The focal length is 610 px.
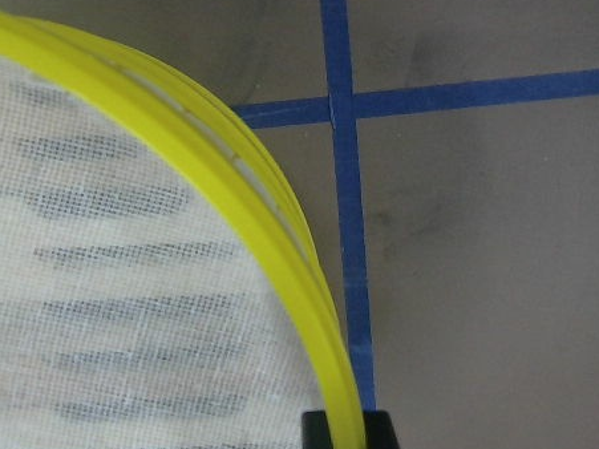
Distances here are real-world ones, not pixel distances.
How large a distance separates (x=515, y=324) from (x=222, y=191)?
0.194 metres

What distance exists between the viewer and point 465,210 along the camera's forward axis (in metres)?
0.256

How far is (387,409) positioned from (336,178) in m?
0.107

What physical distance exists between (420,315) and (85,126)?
171 millimetres

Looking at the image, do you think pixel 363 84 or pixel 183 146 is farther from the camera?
pixel 363 84

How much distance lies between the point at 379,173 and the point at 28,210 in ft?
0.470

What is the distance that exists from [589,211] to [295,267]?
18.4 cm

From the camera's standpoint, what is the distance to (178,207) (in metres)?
0.148

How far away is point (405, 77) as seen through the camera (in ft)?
0.802

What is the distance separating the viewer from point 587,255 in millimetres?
261

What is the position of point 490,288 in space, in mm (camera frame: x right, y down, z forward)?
(82, 28, 263)

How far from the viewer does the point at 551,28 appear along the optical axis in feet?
0.792

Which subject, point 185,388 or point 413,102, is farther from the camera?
point 413,102

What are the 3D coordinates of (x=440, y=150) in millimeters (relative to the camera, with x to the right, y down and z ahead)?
(58, -30, 251)

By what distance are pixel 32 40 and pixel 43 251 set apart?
6.0 cm

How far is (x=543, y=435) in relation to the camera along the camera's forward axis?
0.278 meters

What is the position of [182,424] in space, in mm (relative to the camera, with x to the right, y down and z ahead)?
(-30, 52, 161)

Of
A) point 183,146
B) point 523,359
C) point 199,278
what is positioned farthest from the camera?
point 523,359

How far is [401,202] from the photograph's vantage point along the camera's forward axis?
25.5 cm

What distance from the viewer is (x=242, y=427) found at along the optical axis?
0.523ft

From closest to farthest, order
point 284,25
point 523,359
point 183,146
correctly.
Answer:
point 183,146 < point 284,25 < point 523,359

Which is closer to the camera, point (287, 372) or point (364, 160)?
point (287, 372)

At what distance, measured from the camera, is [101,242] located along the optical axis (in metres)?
0.152
